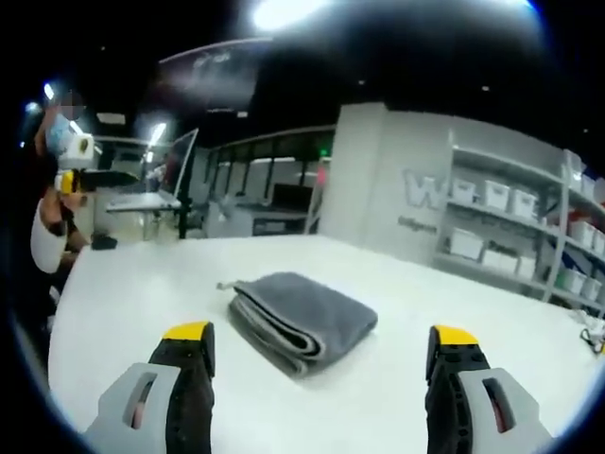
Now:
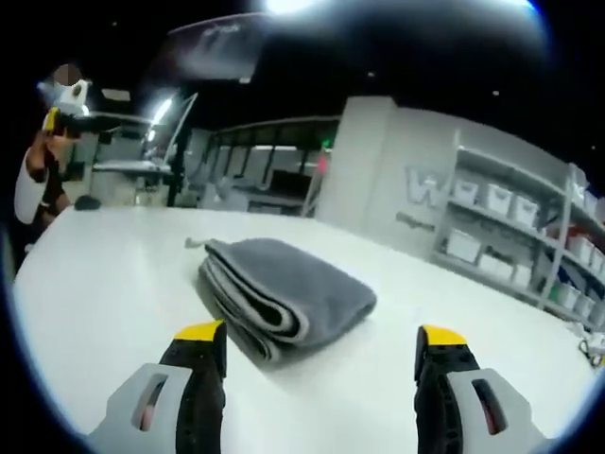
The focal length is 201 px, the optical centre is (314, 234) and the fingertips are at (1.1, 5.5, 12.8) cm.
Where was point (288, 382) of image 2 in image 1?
[315, 388]
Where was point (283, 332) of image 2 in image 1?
[307, 353]
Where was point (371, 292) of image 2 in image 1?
[373, 312]
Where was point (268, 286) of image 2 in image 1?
[291, 317]
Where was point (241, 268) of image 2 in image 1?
[268, 304]
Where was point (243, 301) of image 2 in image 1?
[274, 331]
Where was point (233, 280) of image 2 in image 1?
[263, 315]
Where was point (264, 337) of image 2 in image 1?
[293, 357]
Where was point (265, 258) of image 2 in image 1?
[283, 291]
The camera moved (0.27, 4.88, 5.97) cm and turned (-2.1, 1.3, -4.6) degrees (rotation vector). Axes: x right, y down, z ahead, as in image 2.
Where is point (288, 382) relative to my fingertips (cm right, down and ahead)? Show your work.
Match in image 1: (315, 388)
Lens distortion: too large to triangulate
Depth by eye ≈ 13.7 cm
Right of the camera ≈ -2.2 cm
Down from the camera ≈ 12.7 cm
From the fingertips = (right, down, depth) - fingertips = (-2.2, 12.7, 13.7) - (1.1, 5.5, 12.8) = (-3.3, 7.2, 0.9) cm
Between the fingers? no
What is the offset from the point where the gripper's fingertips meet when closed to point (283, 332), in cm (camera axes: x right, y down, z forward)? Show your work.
Match in image 1: (307, 353)
Lens distortion: too large to triangulate
Depth by eye ≈ 15.4 cm
Right of the camera ≈ -2.7 cm
Down from the camera ≈ 8.3 cm
From the fingertips = (right, down, depth) - fingertips = (-2.7, 8.3, 15.4) - (1.1, 5.5, 12.8) = (-3.8, 2.8, 2.6) cm
Between the fingers? no
